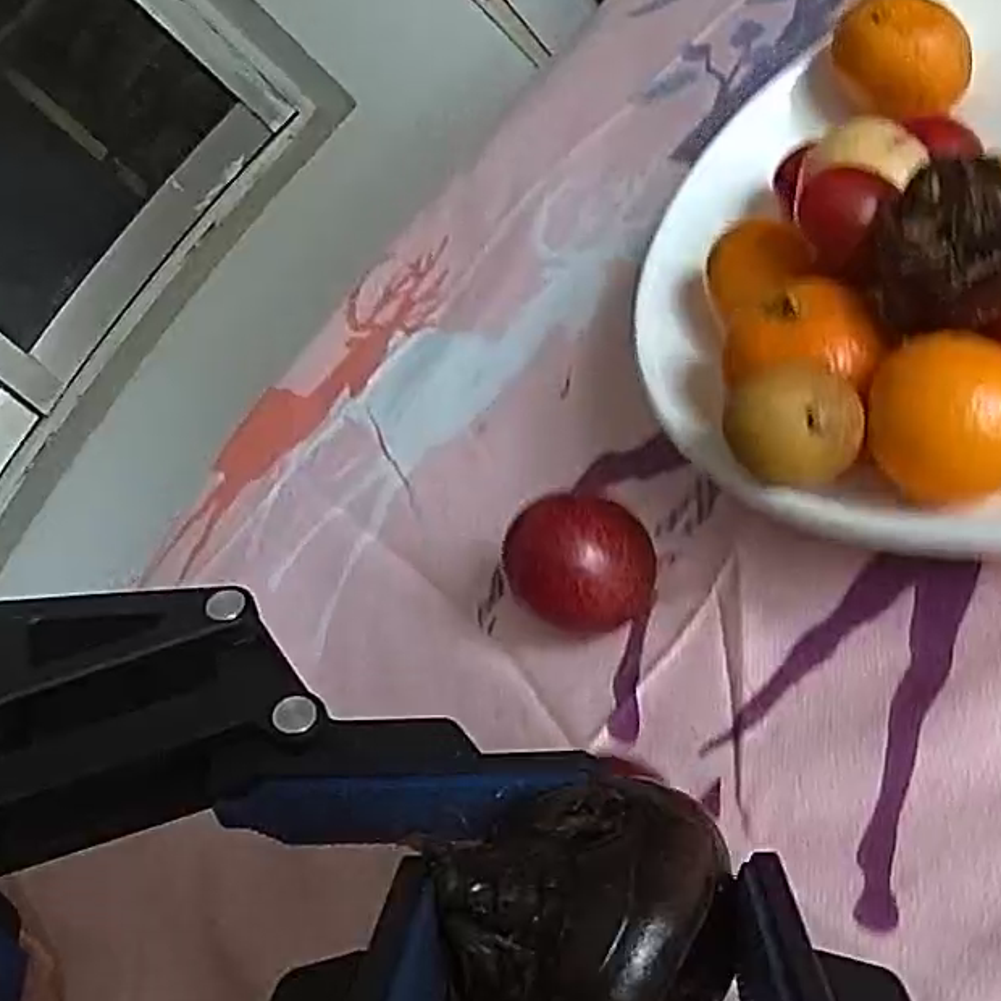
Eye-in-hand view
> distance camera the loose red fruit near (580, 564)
Approx. 9.7 in
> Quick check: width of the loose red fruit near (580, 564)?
Approx. 1.6 in
